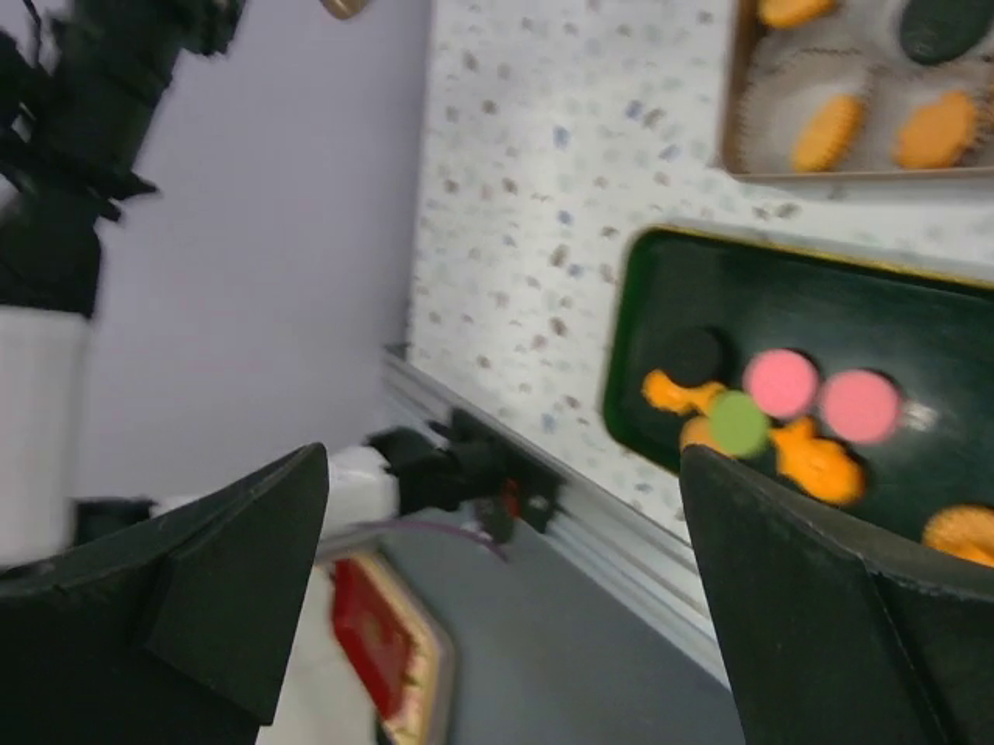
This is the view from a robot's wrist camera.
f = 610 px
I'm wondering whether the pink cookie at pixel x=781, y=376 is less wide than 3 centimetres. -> no
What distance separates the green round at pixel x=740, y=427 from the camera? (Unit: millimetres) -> The green round at pixel x=740, y=427 sits about 427 millimetres away.
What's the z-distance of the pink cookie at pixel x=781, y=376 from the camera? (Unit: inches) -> 15.7 inches or so.
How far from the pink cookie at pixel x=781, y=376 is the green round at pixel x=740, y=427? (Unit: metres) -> Just about 0.049 metres.
